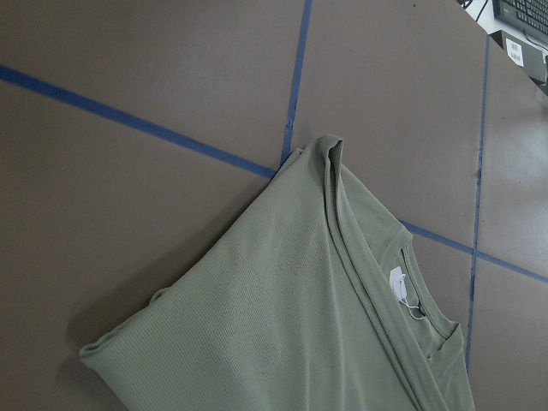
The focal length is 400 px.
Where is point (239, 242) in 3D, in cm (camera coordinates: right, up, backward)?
(-3.2, -3.2, -36.1)

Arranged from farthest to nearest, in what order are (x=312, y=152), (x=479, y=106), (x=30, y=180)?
(x=479, y=106)
(x=312, y=152)
(x=30, y=180)

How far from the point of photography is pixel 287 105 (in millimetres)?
409

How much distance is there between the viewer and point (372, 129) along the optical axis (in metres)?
0.488

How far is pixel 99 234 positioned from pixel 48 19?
0.157 meters

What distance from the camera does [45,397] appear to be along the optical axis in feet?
0.862

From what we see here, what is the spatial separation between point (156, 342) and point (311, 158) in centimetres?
23.2

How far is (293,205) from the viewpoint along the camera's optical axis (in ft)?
1.305

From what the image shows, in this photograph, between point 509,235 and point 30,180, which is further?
point 509,235

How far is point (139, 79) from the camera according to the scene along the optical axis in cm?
31.2

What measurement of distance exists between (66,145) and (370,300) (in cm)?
35.2

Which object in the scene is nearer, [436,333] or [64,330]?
[64,330]

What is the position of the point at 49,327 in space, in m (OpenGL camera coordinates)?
(-0.152, -0.081, -0.267)

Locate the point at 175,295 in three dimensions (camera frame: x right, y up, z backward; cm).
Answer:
(-8.0, -7.1, -32.1)

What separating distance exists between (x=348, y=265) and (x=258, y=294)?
12.5cm

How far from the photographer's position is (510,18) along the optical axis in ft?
3.282

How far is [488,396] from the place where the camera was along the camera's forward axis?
2.038ft

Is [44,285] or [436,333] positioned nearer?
[44,285]

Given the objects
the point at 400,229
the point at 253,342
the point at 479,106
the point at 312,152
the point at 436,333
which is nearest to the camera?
the point at 253,342

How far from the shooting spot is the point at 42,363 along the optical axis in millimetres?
263

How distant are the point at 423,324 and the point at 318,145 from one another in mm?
285

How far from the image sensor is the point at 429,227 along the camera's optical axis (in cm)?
55.2

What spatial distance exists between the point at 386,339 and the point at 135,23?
1.383 feet
